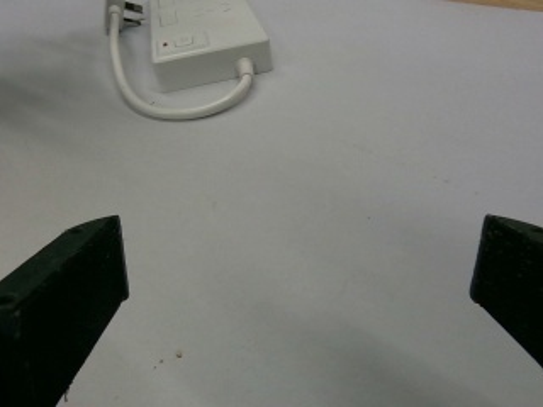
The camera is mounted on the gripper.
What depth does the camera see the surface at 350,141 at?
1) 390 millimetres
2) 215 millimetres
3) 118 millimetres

2)

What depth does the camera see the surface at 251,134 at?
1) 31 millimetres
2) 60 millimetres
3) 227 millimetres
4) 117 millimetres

3)

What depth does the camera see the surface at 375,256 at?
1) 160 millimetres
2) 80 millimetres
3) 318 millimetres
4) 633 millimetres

1)

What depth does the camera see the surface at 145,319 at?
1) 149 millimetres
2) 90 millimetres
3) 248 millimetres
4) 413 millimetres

1)

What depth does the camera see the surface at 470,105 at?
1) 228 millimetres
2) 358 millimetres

1)

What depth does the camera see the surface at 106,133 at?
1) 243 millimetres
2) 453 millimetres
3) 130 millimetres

1)

